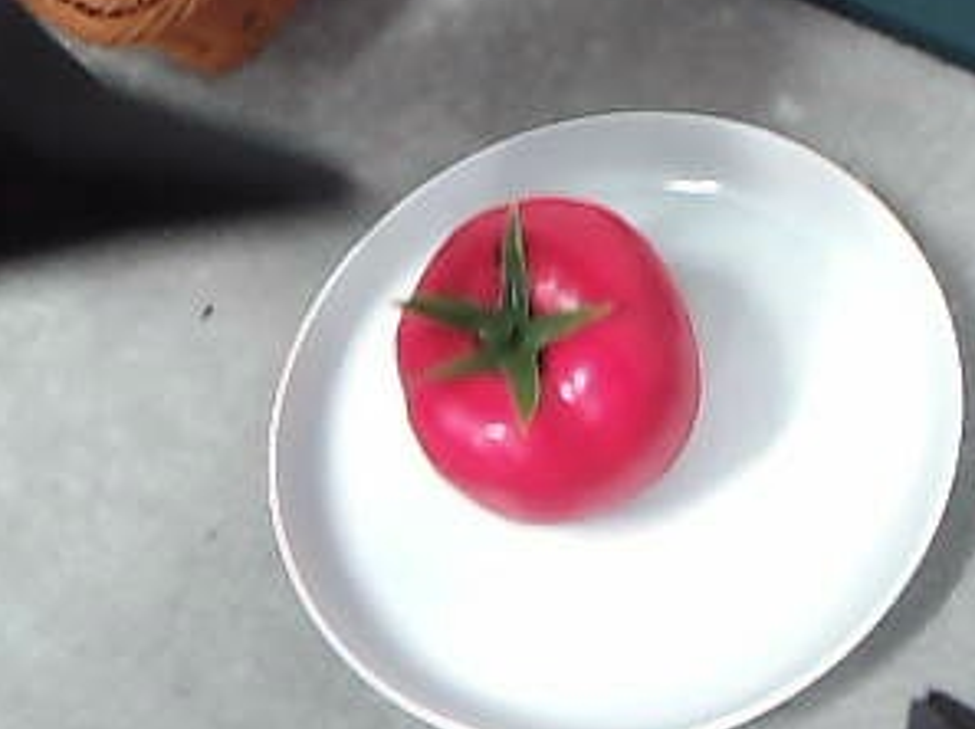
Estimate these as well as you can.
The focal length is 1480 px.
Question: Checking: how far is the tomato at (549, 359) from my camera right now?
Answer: Approximately 0.352 m.

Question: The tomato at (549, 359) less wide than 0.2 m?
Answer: Yes

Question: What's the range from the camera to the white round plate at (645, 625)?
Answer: About 0.377 m from the camera.

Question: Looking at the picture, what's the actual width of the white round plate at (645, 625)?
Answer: Maybe 0.186 m.

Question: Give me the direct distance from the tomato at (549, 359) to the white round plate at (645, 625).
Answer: Looks like 0.077 m.

